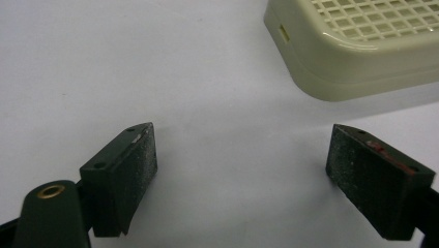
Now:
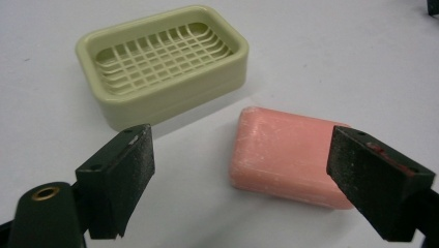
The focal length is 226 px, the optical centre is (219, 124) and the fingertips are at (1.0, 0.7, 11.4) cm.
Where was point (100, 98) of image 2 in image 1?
[329, 39]
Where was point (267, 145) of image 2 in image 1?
out of view
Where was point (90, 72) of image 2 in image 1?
[307, 2]
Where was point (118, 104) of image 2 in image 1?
[356, 53]
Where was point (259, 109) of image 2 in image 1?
out of view
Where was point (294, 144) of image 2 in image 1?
out of view
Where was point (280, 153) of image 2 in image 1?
out of view
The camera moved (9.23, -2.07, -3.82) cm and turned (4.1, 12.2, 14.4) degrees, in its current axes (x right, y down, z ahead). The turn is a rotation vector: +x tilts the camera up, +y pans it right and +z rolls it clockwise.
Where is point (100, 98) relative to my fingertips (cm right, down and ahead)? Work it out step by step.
In image 1: (329, 39)
Lens distortion: small
Corrected for the turn = (329, 39) rotated by (-4.1, -12.2, -14.4) degrees = (253, 45)
Disparity in x = 253 - 100 = 153 px
Pixels from centre = 253 - 219 = 34 px
Depth = (focal length × move right - pixels from centre × move ahead) / disparity = (226 × 9.23 - 34 × (-3.82)) / 153 = (2085.98 - (-129.88)) / 153 = 2215.86 / 153 = 14.5 cm
Right of the camera = (x - centre x) × depth / focal length = (100 - 219) × 14.5 / 226 = -7.6 cm
Down from the camera = (y - centre y) × depth / focal length = (98 - 124) × 14.5 / 226 = -1.7 cm
Offset = (right, down, depth) - fingertips = (-7.6, -1.7, 14.5) - (1.0, 0.7, 11.4) = (-8.6, -2.4, 3.1) cm
Between the fingers? no
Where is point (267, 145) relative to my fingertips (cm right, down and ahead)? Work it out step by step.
In image 1: out of view, so can't triangulate
Depth ≈ 13.4 cm
Right of the camera = (x - centre x) × depth / focal length = (267 - 219) × 13.4 / 226 = 2.8 cm
Down from the camera = (y - centre y) × depth / focal length = (145 - 124) × 13.4 / 226 = 1.2 cm
Offset = (right, down, depth) - fingertips = (2.8, 1.2, 13.4) - (1.0, 0.7, 11.4) = (1.8, 0.5, 2.0) cm
Between the fingers? no
